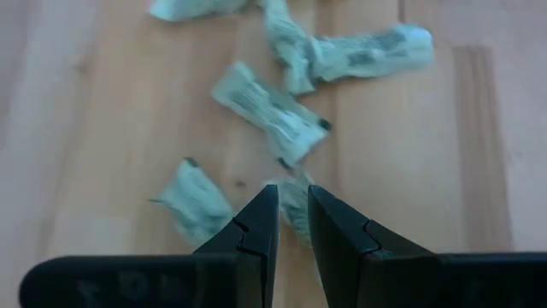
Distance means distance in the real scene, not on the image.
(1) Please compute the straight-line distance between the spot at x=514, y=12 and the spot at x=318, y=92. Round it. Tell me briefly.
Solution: Roughly 0.11 metres.
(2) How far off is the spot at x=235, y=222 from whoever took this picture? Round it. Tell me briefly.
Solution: I'd estimate 0.07 metres.
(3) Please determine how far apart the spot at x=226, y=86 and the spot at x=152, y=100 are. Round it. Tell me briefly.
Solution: Just about 0.05 metres.
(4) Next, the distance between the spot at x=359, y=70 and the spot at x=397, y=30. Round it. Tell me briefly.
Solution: approx 0.03 metres
